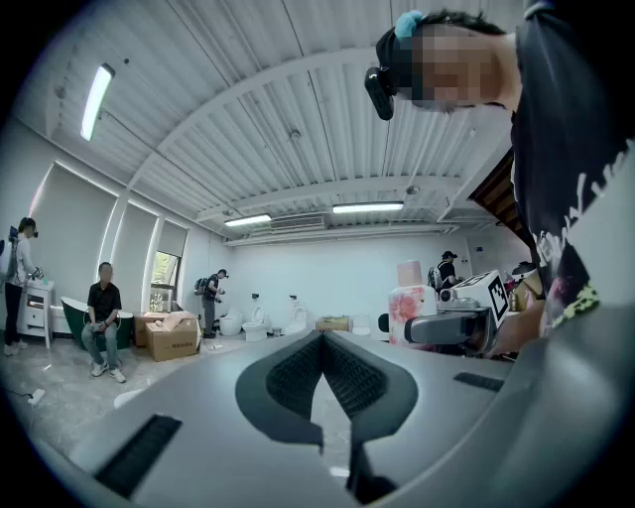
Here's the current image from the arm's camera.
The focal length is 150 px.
[INFO] pixel (316, 208) camera range: 3.23 metres
[INFO] pixel (434, 242) depth from viewpoint: 3.42 metres
[INFO] straight-line distance pixel (245, 279) to pixel (191, 309): 1.76 metres
[INFO] pixel (240, 282) z-depth: 4.41 metres
[INFO] pixel (245, 279) distance from lens: 4.39 metres
[INFO] depth of pixel (191, 309): 3.11 metres
[INFO] estimated 3D distance, pixel (275, 147) to pixel (316, 208): 1.63 metres
[INFO] spatial distance pixel (240, 282) to pixel (434, 242): 5.77 metres
